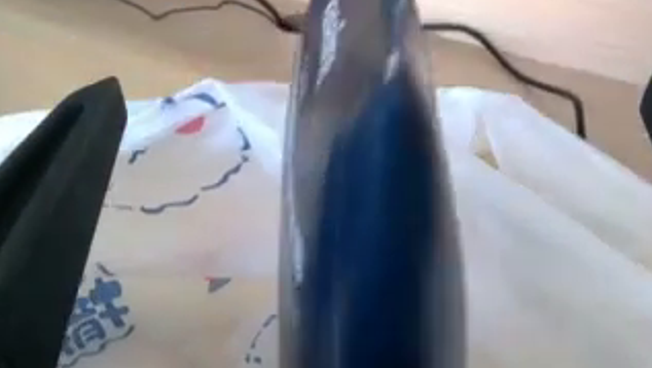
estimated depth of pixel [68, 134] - 103 mm
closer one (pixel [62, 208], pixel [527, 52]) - Pixel [62, 208]
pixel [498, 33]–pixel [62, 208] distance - 403 mm
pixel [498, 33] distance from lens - 450 mm
